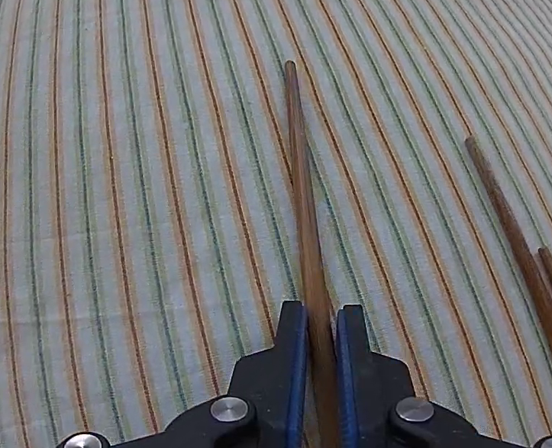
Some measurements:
Q1. Which is at less depth: the spot at pixel (215, 365) or the spot at pixel (376, 137)?
A: the spot at pixel (376, 137) B: the spot at pixel (215, 365)
A1. B

Q2. Quick one: depth of the spot at pixel (246, 255)?
A: 7.0 centimeters B: 13.5 centimeters C: 25.9 centimeters
A2. B

Q3. Is the spot at pixel (474, 238) more distant from the camera than 7 centimeters?
A: Yes B: No
A3. A

